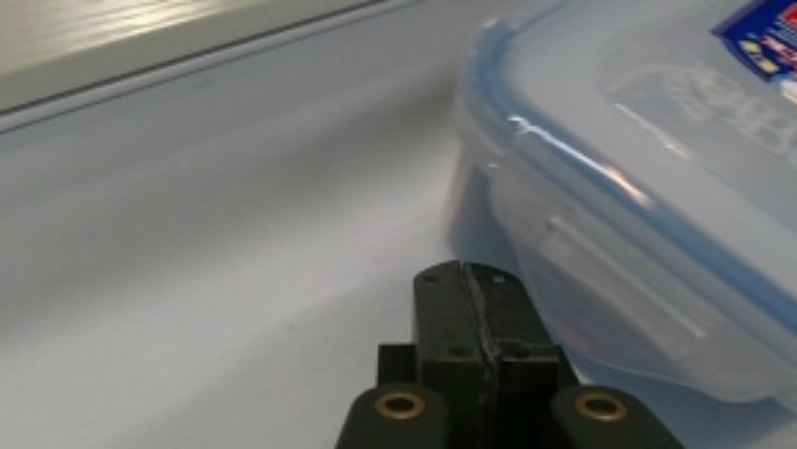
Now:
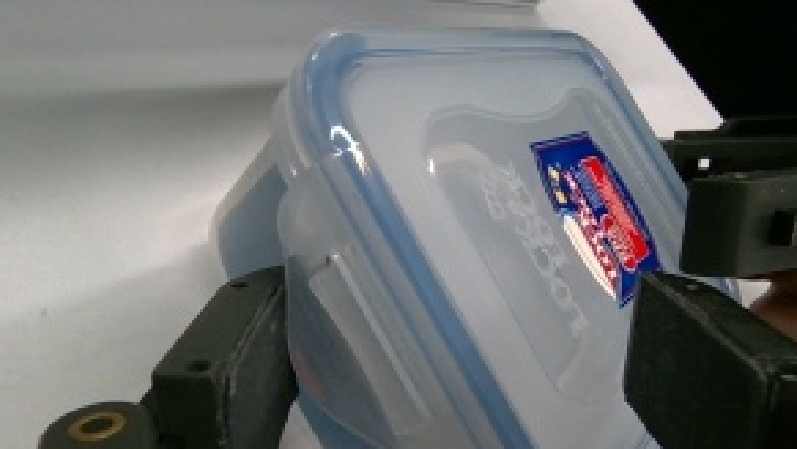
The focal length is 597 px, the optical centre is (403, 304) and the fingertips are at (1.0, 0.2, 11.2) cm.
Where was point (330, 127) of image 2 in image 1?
[506, 114]
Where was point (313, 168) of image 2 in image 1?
[507, 154]
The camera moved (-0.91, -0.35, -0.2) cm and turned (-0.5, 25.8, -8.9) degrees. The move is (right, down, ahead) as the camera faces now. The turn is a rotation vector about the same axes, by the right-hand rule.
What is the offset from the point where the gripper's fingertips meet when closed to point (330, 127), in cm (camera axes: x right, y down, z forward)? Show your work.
Match in image 1: (506, 114)
Lens distortion: small
Without the rotation = (506, 114) rotated by (0.5, -25.8, 8.9) degrees = (263, 103)
Parallax in x = 263 - 330 = -67 px
Pixels from centre = 263 - 403 = -140 px
Depth = (focal length · move right - pixels from centre · move ahead) / parallax = (597 · (-0.91) - (-140) · (-0.2)) / (-67) = (-543.27 - 28) / (-67) = -571.27 / (-67) = 8.5 cm
Right of the camera = (x - centre x) · depth / focal length = (330 - 403) · 8.5 / 597 = -1.0 cm
Down from the camera = (y - centre y) · depth / focal length = (127 - 304) · 8.5 / 597 = -2.5 cm
Offset = (right, down, depth) - fingertips = (-1.0, -2.5, 8.5) - (1.0, 0.2, 11.2) = (-2.0, -2.7, -2.7) cm
Between the fingers? no
